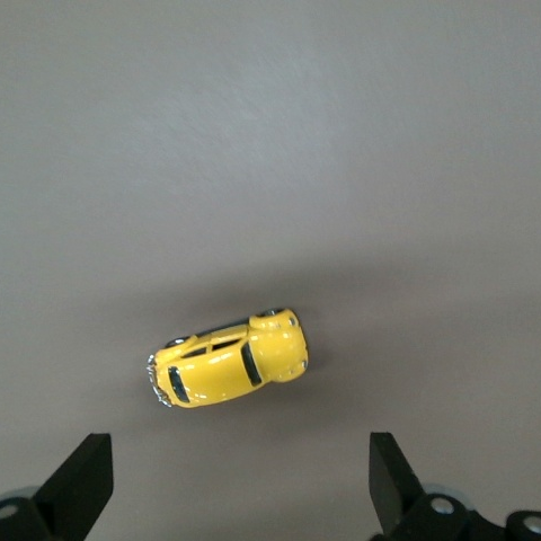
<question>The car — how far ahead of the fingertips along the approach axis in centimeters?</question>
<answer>about 11.3 cm</answer>
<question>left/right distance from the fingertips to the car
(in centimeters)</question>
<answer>1.4 cm to the left</answer>
